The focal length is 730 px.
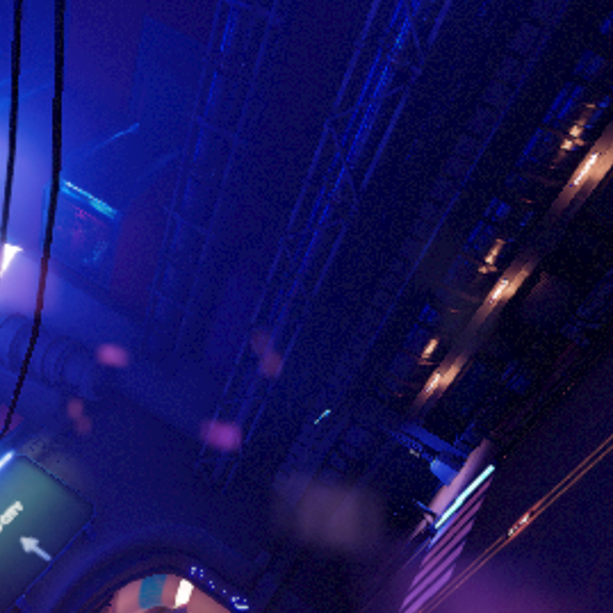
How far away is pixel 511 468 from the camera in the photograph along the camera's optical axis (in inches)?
957

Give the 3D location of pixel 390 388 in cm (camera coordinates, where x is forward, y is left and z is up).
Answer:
(3247, -333, -370)

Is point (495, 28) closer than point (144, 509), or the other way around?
point (495, 28)

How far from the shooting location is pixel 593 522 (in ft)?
48.7

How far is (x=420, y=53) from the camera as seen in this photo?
23.4 m

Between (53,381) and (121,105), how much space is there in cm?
1830

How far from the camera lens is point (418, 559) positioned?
29078 millimetres

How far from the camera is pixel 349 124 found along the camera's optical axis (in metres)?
26.8

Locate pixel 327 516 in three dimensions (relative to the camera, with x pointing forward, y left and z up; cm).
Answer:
(3889, -89, -1132)

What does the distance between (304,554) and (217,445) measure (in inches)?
286

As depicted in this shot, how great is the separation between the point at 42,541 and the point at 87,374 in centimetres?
890

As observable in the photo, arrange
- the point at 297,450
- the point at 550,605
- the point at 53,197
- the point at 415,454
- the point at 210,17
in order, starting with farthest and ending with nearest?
the point at 210,17 → the point at 297,450 → the point at 415,454 → the point at 550,605 → the point at 53,197

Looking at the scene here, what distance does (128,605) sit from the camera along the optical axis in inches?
1716

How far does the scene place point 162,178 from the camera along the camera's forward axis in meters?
42.0

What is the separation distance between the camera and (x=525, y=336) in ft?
95.7

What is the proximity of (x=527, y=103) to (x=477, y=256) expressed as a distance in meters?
5.56

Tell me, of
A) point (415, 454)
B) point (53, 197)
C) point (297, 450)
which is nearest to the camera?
point (53, 197)

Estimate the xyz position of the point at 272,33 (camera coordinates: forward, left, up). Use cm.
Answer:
(2982, 164, 1035)

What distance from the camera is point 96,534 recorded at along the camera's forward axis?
34.3 meters

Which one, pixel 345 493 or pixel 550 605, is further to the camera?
pixel 345 493

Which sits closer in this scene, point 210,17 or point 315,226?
point 315,226

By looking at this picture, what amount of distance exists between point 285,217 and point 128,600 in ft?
82.1

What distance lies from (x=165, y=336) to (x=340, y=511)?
1328 cm
